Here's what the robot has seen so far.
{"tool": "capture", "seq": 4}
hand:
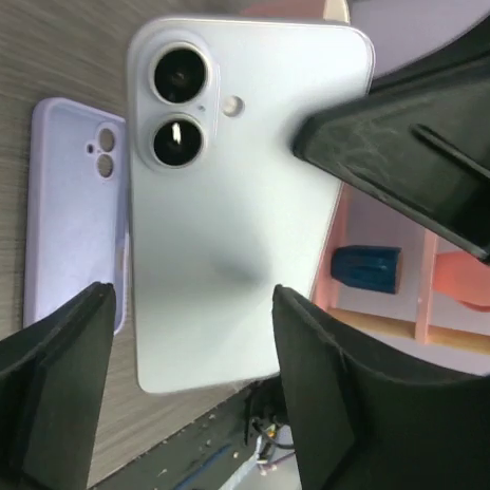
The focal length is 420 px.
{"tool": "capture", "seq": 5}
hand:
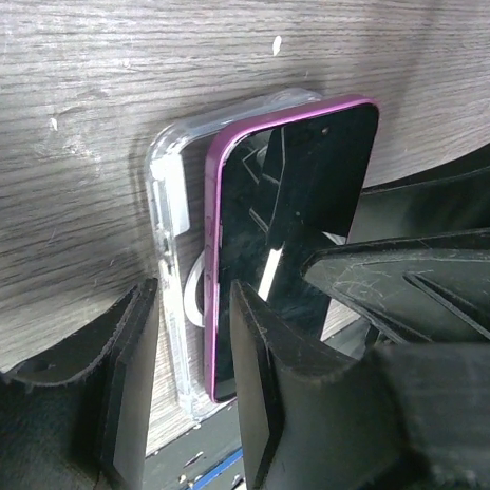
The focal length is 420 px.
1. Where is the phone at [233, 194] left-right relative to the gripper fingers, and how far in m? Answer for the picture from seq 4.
right 0.013 meters
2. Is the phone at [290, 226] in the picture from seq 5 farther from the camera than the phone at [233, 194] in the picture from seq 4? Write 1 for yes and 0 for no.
1
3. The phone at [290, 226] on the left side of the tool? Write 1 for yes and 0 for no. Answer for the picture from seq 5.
0
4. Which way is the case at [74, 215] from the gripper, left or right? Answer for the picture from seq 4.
left
